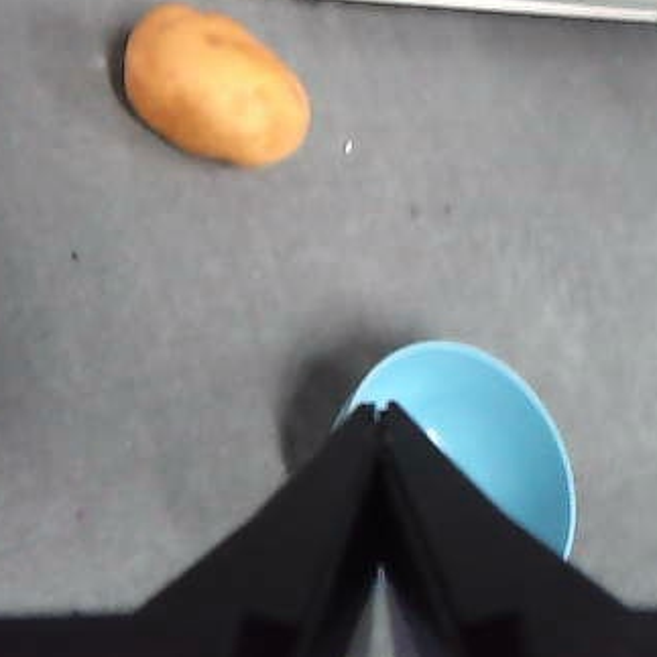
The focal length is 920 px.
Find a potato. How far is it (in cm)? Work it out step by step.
Location: (206, 84)
Endpoints: (137, 27), (288, 153)
Span in the image = sqrt((288 - 137)^2 + (153 - 27)^2) = 197 px
Physical span ≈ 9.1 cm
Distance from the camera = focal length * physical span / span in the image = 920 * 9.1 / 197 = 42.5 cm
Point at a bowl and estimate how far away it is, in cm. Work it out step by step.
Location: (476, 409)
Endpoints: (377, 364), (572, 483)
Span in the image = sqrt((572 - 377)^2 + (483 - 364)^2) = 228 px
Physical span ≈ 10.7 cm
Distance from the camera = focal length * physical span / span in the image = 920 * 10.7 / 228 = 43.2 cm
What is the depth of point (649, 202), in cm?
63.2
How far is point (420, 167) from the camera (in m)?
0.536
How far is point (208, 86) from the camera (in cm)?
42.2
